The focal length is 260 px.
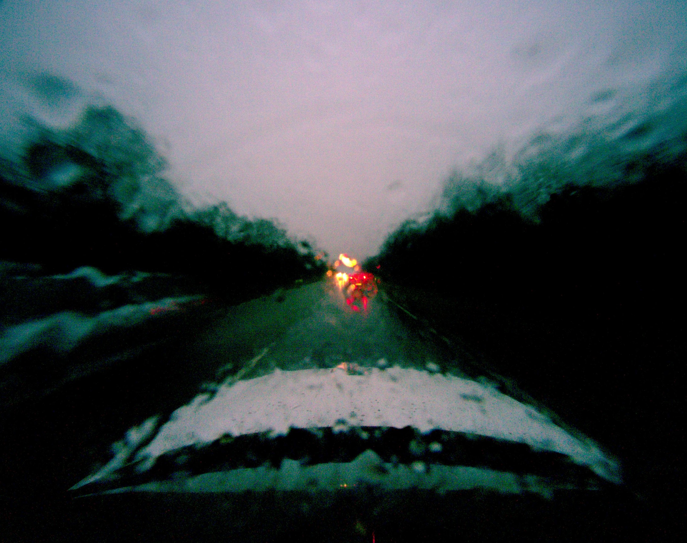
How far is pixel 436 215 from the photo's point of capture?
65.2 ft

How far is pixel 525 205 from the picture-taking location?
14924mm

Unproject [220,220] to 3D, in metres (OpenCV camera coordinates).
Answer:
(-13.26, -5.09, 26.63)

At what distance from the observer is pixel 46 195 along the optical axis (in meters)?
8.88

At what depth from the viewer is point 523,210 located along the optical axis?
598 inches

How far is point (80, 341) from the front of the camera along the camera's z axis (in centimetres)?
270

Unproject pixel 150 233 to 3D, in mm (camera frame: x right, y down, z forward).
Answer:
(-10535, -1892, 13669)

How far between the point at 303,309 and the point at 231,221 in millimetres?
18336

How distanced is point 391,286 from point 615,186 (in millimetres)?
16907

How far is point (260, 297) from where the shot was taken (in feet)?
53.9

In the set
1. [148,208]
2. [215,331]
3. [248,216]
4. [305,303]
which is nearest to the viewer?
[215,331]

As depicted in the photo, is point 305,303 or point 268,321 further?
point 305,303

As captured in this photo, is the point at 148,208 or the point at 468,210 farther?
the point at 468,210

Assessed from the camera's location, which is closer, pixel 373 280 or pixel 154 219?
pixel 154 219

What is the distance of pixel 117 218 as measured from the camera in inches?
452

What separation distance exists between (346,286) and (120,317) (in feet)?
62.4

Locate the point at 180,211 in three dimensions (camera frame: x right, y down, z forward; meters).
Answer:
(-11.09, -3.78, 16.94)

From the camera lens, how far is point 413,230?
36620 mm

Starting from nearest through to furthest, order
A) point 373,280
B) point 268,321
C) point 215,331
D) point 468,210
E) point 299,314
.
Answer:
point 215,331 → point 268,321 → point 299,314 → point 468,210 → point 373,280

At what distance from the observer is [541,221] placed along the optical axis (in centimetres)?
1318

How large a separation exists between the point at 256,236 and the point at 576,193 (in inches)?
978

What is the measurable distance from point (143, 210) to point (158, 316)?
1369cm

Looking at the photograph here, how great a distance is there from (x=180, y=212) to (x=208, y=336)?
1528cm
